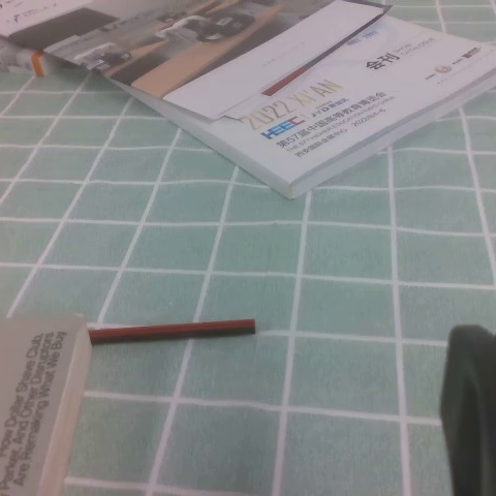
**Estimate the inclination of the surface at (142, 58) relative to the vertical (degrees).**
88°.

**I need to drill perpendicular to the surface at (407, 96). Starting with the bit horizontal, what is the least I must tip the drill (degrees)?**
89°.

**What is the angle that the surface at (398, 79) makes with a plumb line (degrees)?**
89°.

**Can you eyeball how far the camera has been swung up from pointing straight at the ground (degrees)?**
49°.

